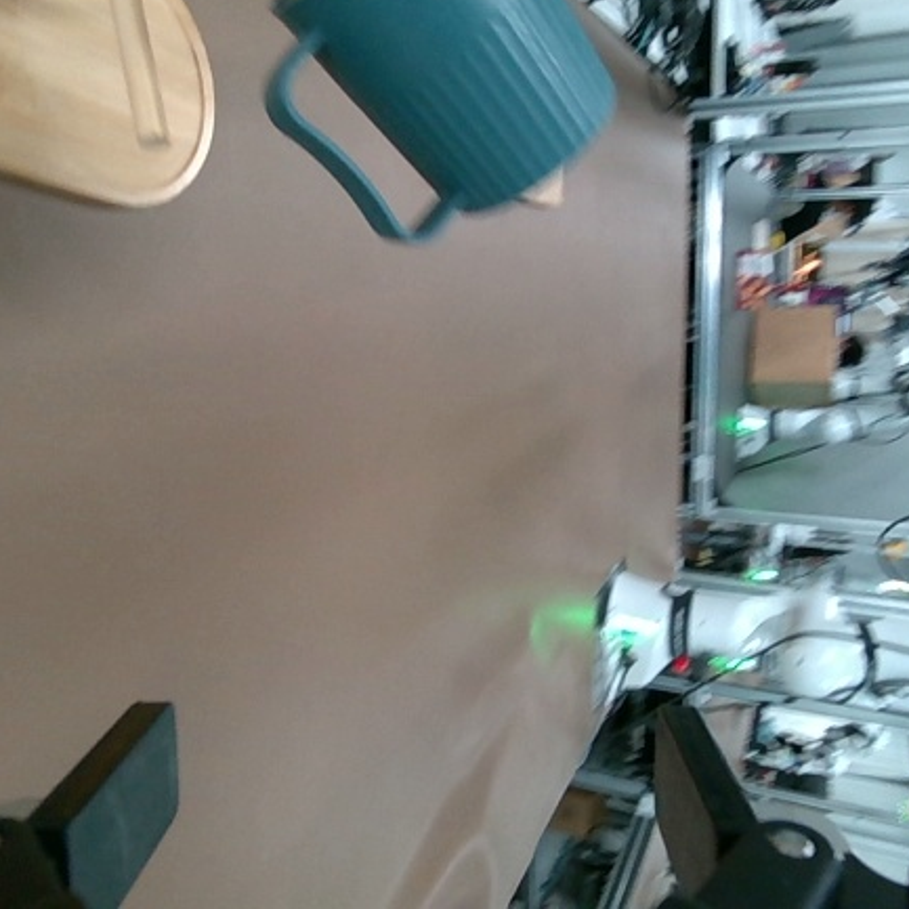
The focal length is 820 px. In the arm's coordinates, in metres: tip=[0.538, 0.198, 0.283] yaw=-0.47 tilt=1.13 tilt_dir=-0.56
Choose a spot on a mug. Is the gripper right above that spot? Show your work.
Mug: pixel (431, 7)
Going straight down, the gripper lands: left of the image
Error right in the image ~ 0.096 m
Error up in the image ~ 0.168 m
Image right, in the arm's axes = (cos(yaw), sin(yaw)) = (cos(-0.47), sin(-0.47)) = (0.892, -0.453)
Image up, in the arm's axes = (-sin(yaw), cos(yaw)) = (0.453, 0.892)
Move = error right * image right + error up * image up = 0.096 * (0.892, -0.453) + 0.168 * (0.453, 0.892) = (0.162, 0.106) m
Goal = tip + move = (0.538, 0.198) + (0.162, 0.106) = (0.700, 0.304) m
Length of the move = sqrt(0.162**2 + 0.106**2) = 0.194 m
Lined up (within 0.02 m)? 0.194 >= 0.02, so no
